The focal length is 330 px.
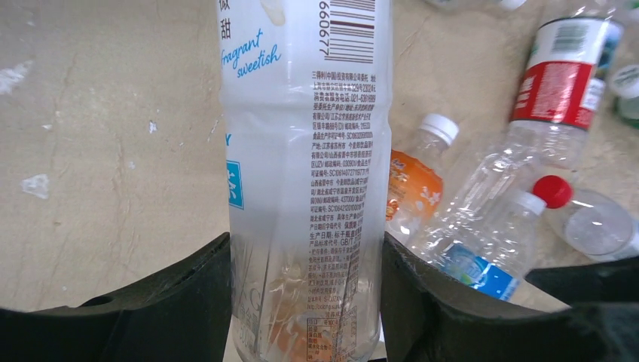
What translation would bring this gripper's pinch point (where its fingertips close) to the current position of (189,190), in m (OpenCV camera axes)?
(-0.098, -0.019, 0.105)

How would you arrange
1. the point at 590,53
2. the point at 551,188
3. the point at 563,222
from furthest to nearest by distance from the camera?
1. the point at 563,222
2. the point at 551,188
3. the point at 590,53

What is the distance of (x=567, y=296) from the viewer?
0.27 meters

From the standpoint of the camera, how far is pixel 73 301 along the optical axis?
24.3 cm

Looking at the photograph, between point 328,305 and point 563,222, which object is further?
point 563,222

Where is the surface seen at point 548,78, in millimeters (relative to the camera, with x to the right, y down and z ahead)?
(200, -94, 285)

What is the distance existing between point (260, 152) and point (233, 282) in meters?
0.06

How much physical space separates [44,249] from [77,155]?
0.07 metres

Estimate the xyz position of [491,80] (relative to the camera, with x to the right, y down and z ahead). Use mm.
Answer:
(165, -102, 317)

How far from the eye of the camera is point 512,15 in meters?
0.31

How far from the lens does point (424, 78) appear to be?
0.29 metres

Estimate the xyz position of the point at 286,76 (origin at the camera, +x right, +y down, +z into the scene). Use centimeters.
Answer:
(-1.0, -2.8, 8.6)

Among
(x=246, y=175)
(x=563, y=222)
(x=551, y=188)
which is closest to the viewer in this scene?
(x=246, y=175)

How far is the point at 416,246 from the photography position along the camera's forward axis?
321 mm

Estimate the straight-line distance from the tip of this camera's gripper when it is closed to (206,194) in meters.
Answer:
0.14

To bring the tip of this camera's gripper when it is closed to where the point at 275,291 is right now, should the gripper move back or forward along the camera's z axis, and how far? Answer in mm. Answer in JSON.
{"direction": "back", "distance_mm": 38}

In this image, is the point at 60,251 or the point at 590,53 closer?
the point at 60,251

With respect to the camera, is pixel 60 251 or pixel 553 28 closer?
pixel 60 251

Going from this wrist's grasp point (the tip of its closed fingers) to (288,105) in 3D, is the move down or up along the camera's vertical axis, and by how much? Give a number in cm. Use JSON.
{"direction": "up", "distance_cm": 4.5}

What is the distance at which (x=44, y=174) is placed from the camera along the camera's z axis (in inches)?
8.74

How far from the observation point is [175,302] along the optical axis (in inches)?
3.17

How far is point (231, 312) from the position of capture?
0.417 ft

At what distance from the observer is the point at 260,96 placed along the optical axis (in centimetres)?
9.0

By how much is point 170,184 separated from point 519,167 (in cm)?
28.3

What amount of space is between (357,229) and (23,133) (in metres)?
0.24

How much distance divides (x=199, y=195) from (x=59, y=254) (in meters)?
0.11

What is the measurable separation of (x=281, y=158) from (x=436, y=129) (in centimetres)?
19.7
